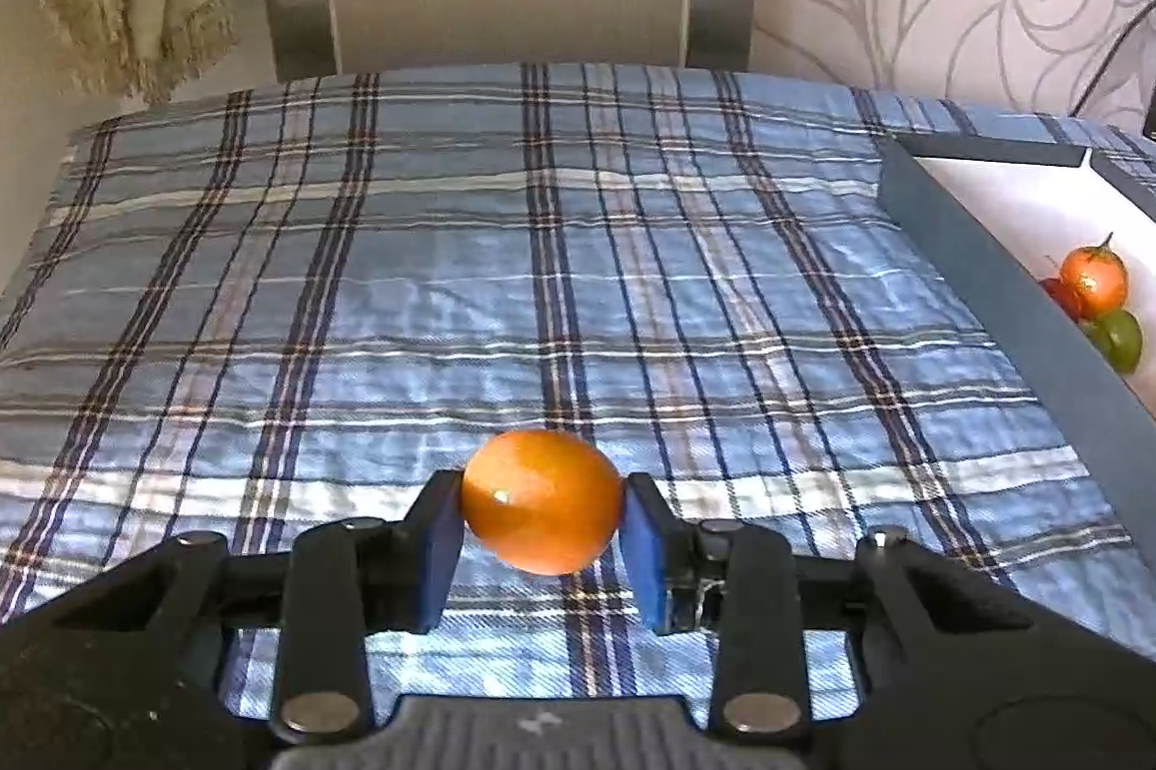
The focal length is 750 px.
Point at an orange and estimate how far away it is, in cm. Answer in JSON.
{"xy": [542, 498], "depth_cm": 14.3}
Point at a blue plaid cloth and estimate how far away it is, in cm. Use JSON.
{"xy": [275, 309], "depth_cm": 32.0}
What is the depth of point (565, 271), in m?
0.339
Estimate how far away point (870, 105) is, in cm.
47.8
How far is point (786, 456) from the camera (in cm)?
25.0
